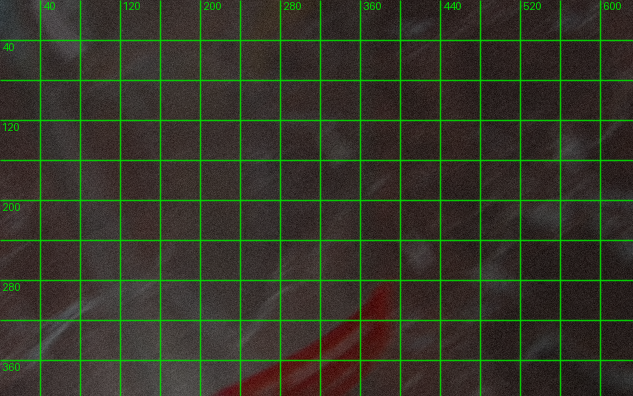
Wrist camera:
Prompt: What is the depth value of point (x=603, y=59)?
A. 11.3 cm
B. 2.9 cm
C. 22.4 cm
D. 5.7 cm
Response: C

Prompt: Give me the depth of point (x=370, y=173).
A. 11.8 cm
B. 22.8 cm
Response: B

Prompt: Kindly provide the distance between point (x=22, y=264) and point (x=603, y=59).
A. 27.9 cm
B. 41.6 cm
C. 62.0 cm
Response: A

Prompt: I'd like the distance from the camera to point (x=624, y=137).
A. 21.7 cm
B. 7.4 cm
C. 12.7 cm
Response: A

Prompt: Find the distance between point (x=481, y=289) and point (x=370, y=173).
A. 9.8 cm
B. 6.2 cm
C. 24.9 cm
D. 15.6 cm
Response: B

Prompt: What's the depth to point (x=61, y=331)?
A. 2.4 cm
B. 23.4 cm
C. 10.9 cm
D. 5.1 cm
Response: B

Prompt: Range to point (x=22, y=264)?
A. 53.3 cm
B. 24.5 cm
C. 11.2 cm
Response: B

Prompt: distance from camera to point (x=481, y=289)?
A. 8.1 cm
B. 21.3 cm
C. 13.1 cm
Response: B

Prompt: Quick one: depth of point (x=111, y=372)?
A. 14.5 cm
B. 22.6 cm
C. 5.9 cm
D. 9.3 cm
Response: B

